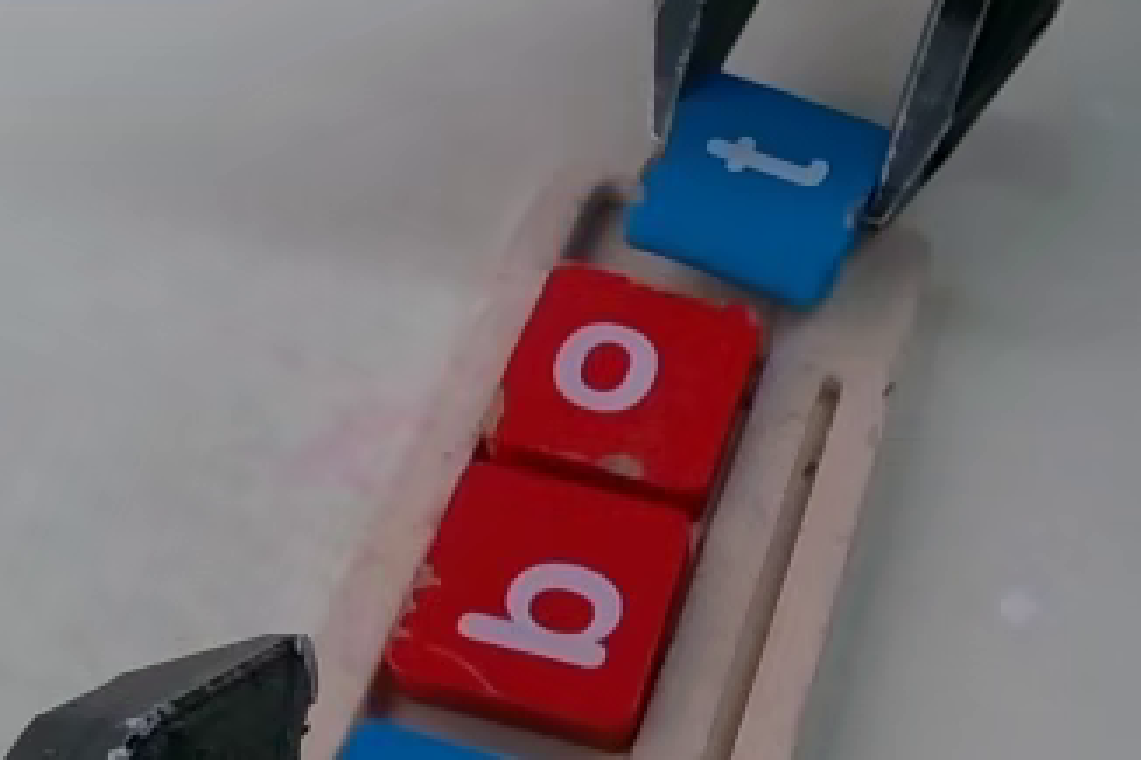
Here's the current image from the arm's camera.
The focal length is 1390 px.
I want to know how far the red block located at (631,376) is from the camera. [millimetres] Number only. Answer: 188
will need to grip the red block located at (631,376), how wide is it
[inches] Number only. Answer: 1.3
